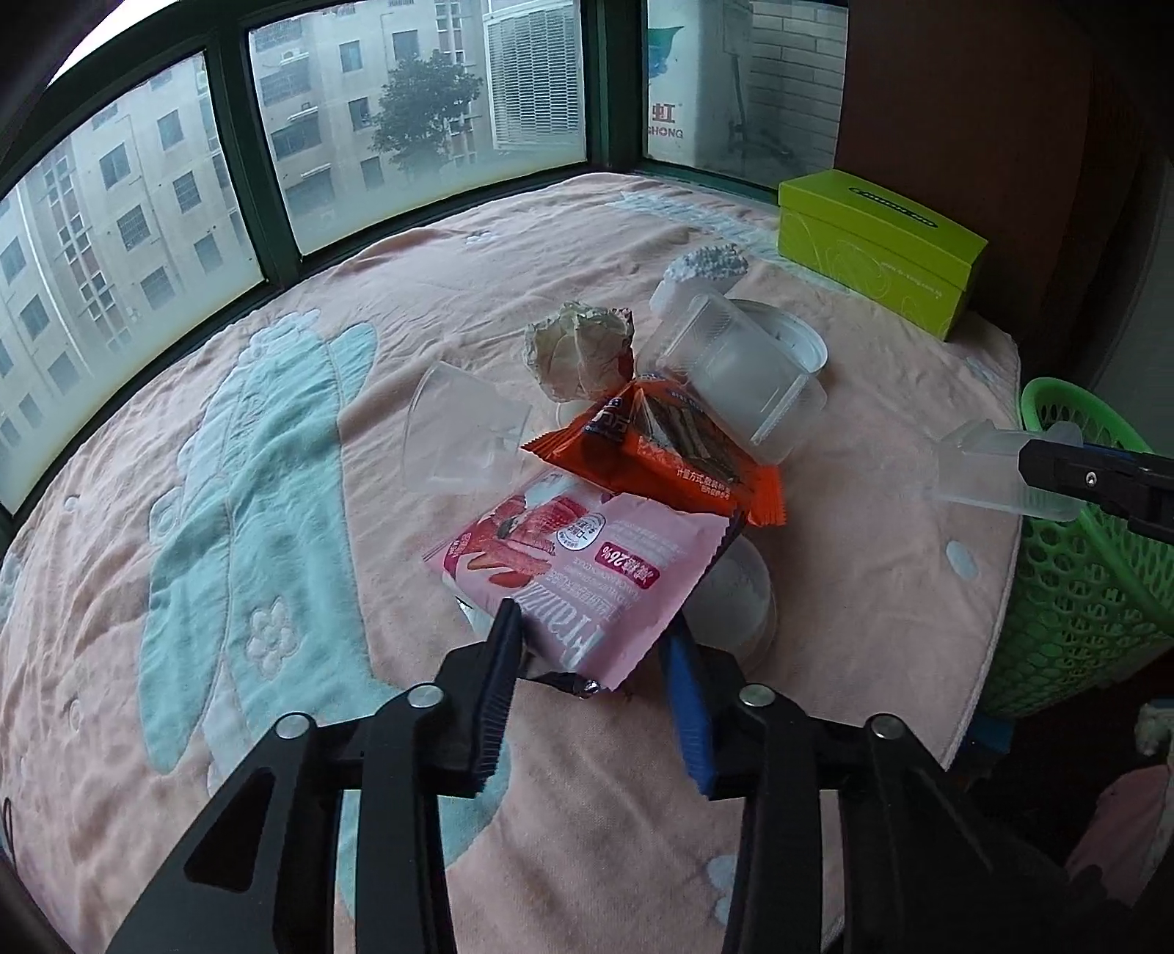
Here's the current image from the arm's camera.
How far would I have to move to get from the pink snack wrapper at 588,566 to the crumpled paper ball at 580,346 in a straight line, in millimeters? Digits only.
112
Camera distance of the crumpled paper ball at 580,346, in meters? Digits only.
0.195
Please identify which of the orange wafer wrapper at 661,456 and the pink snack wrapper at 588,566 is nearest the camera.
pink snack wrapper
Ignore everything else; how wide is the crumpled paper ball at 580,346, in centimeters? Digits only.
5.2
